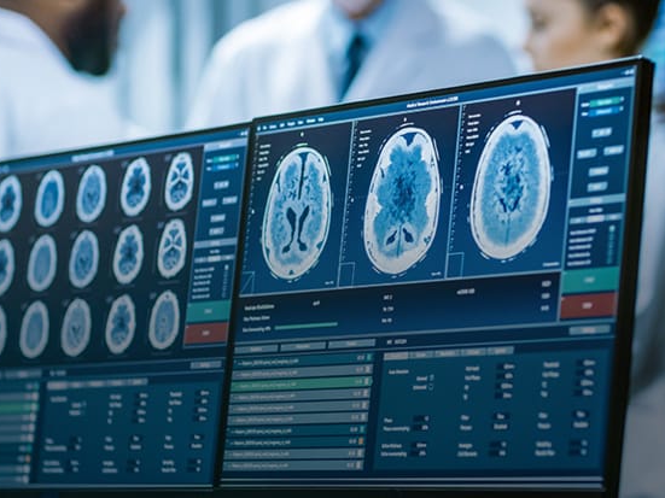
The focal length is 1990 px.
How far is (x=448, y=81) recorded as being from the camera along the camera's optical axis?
124 inches

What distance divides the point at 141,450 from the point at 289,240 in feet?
0.86

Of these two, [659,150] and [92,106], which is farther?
[92,106]

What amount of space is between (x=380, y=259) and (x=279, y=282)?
0.13 m

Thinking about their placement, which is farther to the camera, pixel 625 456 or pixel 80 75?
pixel 80 75

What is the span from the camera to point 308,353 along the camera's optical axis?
6.01ft

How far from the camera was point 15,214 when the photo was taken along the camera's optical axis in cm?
223

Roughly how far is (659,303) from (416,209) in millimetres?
1230

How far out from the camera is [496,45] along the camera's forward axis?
313cm

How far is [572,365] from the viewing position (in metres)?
1.61

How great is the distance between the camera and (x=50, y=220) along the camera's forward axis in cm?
218

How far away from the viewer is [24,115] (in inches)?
142

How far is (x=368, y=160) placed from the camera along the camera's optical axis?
185cm

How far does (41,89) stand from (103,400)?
5.63 feet

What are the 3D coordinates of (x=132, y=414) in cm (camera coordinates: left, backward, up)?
(20, -199, -17)

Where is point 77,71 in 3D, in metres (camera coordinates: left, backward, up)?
(0.48, -3.78, 0.34)

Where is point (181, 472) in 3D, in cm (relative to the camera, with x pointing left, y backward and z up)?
(14, -191, -21)

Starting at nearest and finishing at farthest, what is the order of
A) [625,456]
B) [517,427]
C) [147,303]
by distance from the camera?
[517,427] < [147,303] < [625,456]

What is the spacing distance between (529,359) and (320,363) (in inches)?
9.6

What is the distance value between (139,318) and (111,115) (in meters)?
1.72

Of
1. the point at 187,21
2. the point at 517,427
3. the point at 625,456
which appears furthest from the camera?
the point at 187,21

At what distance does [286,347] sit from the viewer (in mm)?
1853

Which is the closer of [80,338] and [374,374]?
[374,374]
